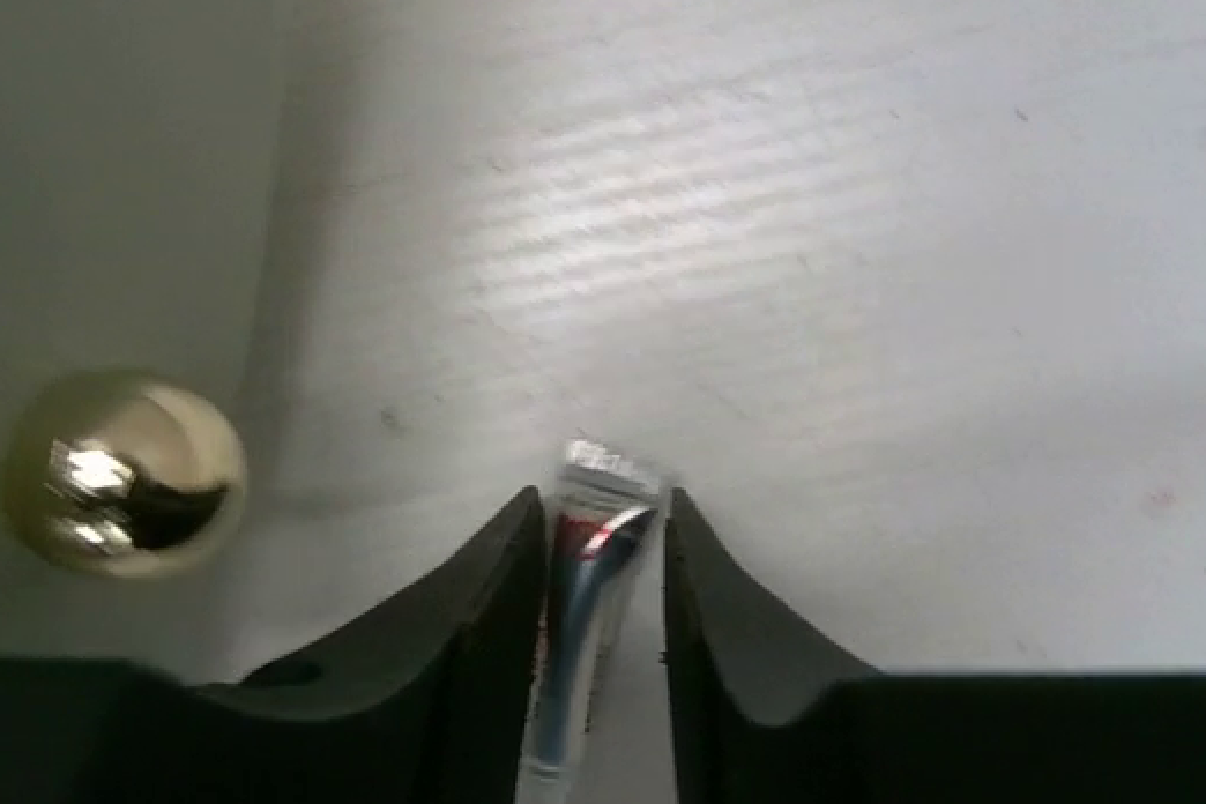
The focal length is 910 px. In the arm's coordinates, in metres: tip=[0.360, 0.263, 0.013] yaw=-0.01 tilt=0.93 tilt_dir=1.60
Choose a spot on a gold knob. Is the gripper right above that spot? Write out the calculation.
Gold knob: pixel (123, 467)
Going straight down, the gripper lands at: (602, 514)
Error right in the image ≈ -0.042 m
Error up in the image ≈ 0.009 m
Image right, in the arm's axes = (cos(yaw), sin(yaw)) = (cos(-0.01), sin(-0.01)) = (1.000, -0.010)
Image up, in the arm's axes = (-sin(yaw), cos(yaw)) = (0.010, 1.000)
Move = error right × image right + error up × image up = -0.042 × (1.000, -0.010) + 0.009 × (0.010, 1.000) = (-0.042, 0.009) m
Goal = tip + move = (0.360, 0.263) + (-0.042, 0.009) = (0.318, 0.272) m
Distance to move = √((-0.042)² + 0.009²) = 0.043 m
Lined up (within 0.02 m)? 0.043 ≥ 0.02, so no
